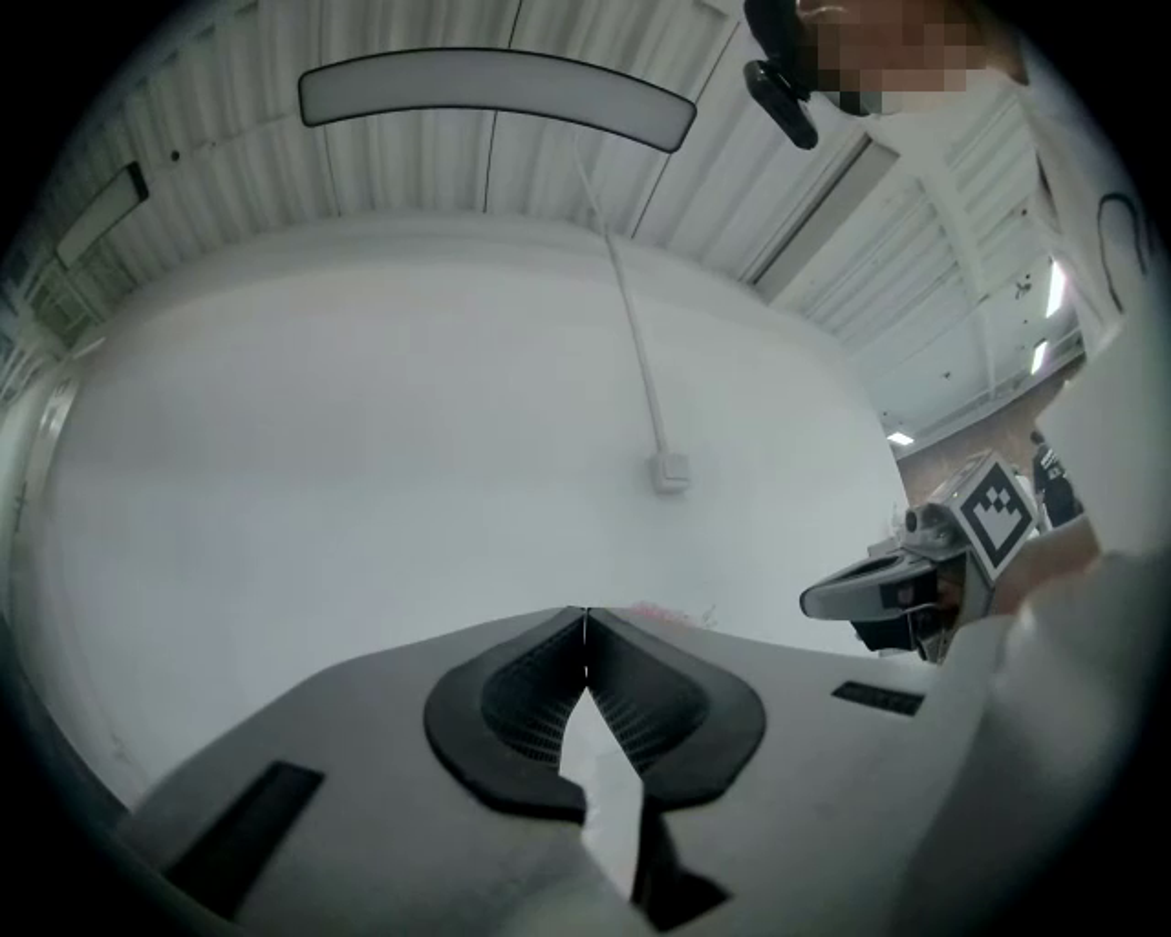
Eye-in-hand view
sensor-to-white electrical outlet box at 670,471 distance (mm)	621
